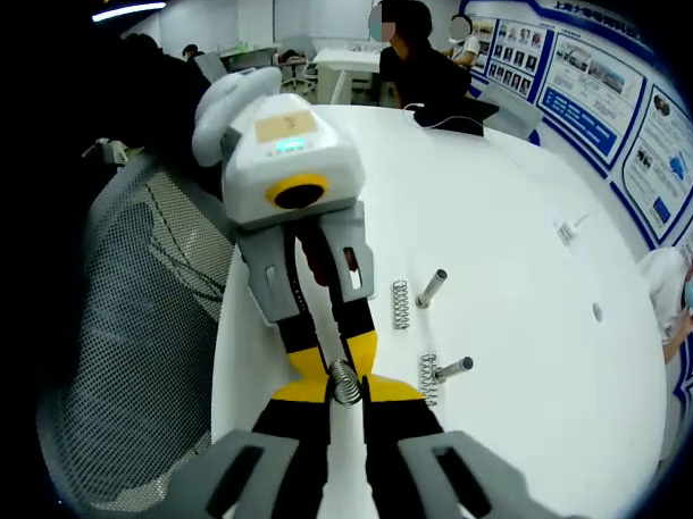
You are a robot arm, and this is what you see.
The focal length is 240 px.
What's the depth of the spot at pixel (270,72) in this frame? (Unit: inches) Looks like 3.5 inches.
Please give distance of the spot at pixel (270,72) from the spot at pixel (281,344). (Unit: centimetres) roughly 21.9 centimetres
